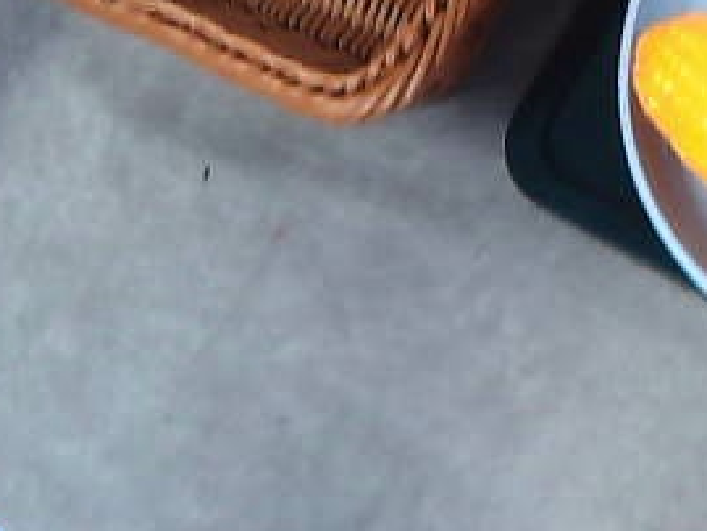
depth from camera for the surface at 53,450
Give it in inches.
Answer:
Somewhere near 17.9 inches.
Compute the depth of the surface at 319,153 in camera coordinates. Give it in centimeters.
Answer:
It's 43.7 centimeters away.
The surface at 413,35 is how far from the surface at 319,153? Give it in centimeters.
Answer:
approx 9.6 centimeters
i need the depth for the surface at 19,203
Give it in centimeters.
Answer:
It's 51.0 centimeters away.
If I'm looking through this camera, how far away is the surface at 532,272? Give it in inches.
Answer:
Approximately 14.8 inches.
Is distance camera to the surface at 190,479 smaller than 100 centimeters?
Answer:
yes
